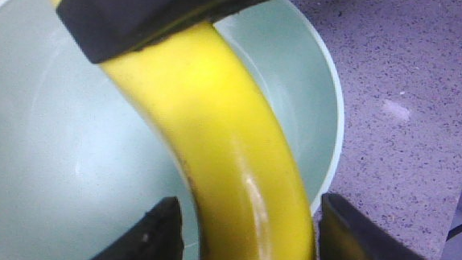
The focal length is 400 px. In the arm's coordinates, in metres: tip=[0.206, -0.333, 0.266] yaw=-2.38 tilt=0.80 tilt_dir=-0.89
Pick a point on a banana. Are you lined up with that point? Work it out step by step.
Banana: pixel (233, 195)
Going straight down, the gripper lands at: (249, 242)
Offset right in the picture: about -0.007 m
Offset up in the picture: about 0.007 m
Picture right, in the arm's axes = (cos(yaw), sin(yaw)) = (cos(-2.38), sin(-2.38)) = (-0.724, -0.690)
Picture up, in the arm's axes = (-sin(yaw), cos(yaw)) = (0.690, -0.724)
Move = offset right * picture right + offset up * picture up = -0.007 * (-0.724, -0.690) + 0.007 * (0.690, -0.724) = (0.010, 0.000) m
Goal = tip + move = (0.206, -0.333) + (0.010, 0.000) = (0.216, -0.333) m
Length of the move = sqrt(0.010^2 + 0.000^2) = 0.010 m
Lined up (within 0.02 m)? 0.010 < 0.02, so yes
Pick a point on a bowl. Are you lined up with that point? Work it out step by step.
Bowl: pixel (57, 153)
Going straight down, the gripper lands at: (249, 242)
Offset right in the picture: about -0.103 m
Offset up in the picture: about 0.067 m
Picture right, in the arm's axes = (cos(yaw), sin(yaw)) = (cos(-2.38), sin(-2.38)) = (-0.724, -0.690)
Picture up, in the arm's axes = (-sin(yaw), cos(yaw)) = (0.690, -0.724)
Move = offset right * picture right + offset up * picture up = -0.103 * (-0.724, -0.690) + 0.067 * (0.690, -0.724) = (0.121, 0.023) m
Goal = tip + move = (0.206, -0.333) + (0.121, 0.023) = (0.327, -0.310) m
Length of the move = sqrt(0.121^2 + 0.023^2) = 0.123 m
Lined up (within 0.02 m)? 0.123 >= 0.02, so no
